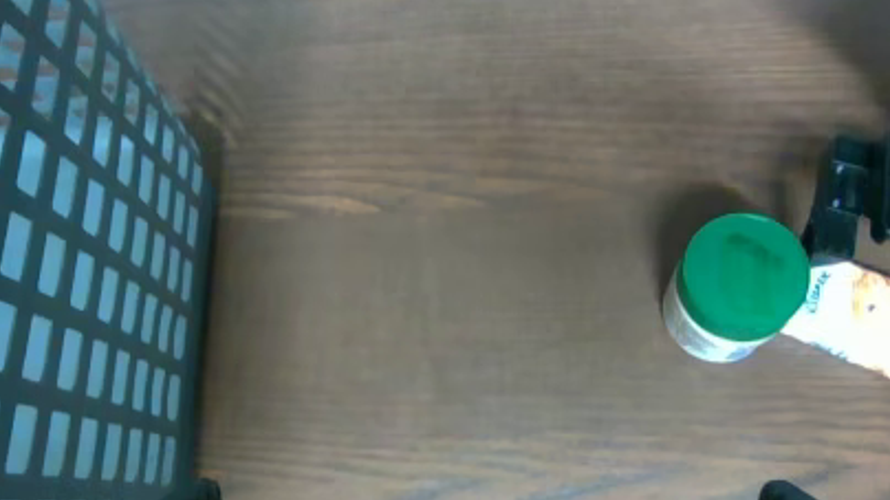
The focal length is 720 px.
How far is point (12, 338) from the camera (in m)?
0.27
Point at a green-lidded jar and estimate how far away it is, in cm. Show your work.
Position in the image: (736, 289)
Endpoints: (682, 262), (790, 316)
Apparent span = √((790 - 682)² + (316 - 262)²) = 121 px
Physical span ≈ 6.0 cm
Depth = focal length × physical span / apparent span = 720 × 6.0 / 121 = 35.7 cm
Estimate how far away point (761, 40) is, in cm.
50.9
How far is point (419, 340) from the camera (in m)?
0.47
